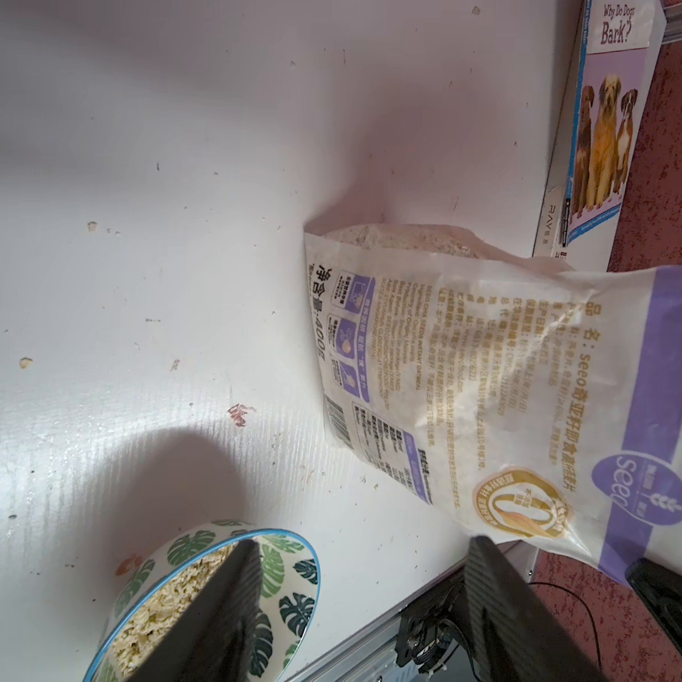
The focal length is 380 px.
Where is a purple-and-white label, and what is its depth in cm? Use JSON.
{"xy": [502, 383], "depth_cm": 16.0}
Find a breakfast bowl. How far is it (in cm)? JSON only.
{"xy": [288, 561], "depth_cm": 23.2}
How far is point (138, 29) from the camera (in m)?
0.157
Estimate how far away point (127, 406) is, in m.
0.189
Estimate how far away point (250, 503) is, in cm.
25.2
